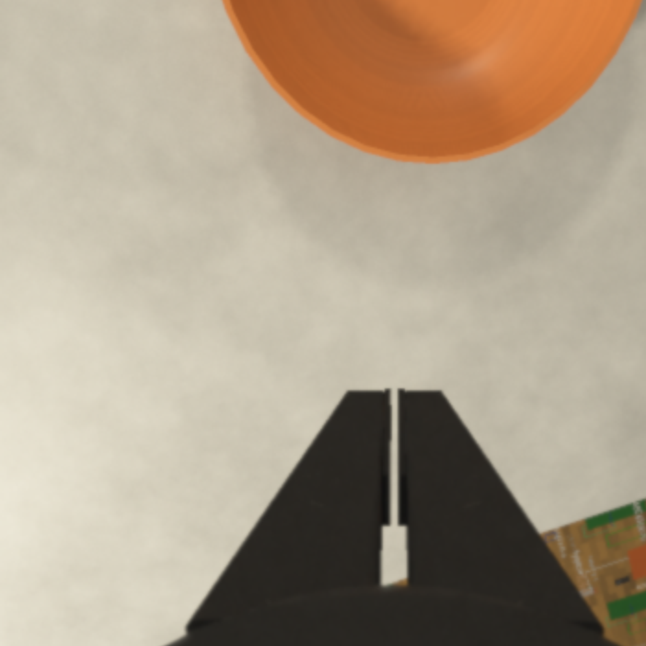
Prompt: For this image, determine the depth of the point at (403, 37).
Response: 298 mm.

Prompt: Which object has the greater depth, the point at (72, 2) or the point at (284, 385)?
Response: The point at (284, 385).

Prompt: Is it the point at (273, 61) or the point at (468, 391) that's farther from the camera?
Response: The point at (468, 391).

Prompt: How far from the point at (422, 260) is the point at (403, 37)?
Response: 116 mm.

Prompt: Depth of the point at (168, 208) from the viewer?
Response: 334 mm.

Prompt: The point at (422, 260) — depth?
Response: 344 mm.

